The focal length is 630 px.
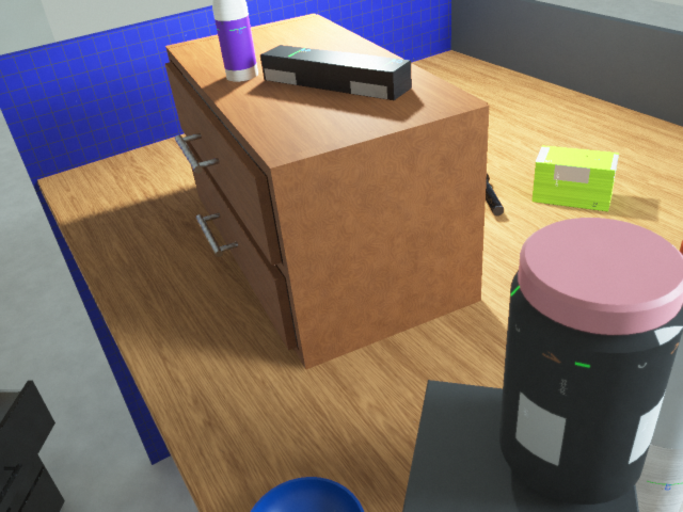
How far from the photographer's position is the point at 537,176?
1042mm

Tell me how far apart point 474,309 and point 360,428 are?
9.76 inches

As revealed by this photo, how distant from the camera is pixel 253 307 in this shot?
0.911 m

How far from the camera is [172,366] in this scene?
828 millimetres

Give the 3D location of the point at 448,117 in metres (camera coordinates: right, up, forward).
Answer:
(0.118, 0.152, 0.698)

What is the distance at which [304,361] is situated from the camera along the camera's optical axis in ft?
2.596

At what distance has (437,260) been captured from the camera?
2.630 feet

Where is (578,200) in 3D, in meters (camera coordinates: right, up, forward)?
(0.387, 0.091, 1.035)

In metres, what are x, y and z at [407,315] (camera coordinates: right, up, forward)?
(0.086, -0.077, 0.828)

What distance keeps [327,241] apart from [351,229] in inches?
1.24

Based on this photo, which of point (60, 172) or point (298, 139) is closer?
point (298, 139)

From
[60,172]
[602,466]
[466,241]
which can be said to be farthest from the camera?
[60,172]

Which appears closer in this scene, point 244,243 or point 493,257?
point 244,243

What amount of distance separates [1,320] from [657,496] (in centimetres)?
254.7

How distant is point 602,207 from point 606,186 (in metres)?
0.040

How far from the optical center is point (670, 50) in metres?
1.209

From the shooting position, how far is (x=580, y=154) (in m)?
1.036

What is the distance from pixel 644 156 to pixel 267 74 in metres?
0.731

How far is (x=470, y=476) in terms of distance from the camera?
1.061ft

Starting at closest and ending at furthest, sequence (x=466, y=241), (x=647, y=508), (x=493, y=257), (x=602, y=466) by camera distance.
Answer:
(x=602, y=466) < (x=647, y=508) < (x=466, y=241) < (x=493, y=257)

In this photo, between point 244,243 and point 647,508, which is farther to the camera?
point 244,243

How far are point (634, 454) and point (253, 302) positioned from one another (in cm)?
68.8

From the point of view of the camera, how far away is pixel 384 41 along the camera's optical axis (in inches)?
63.88
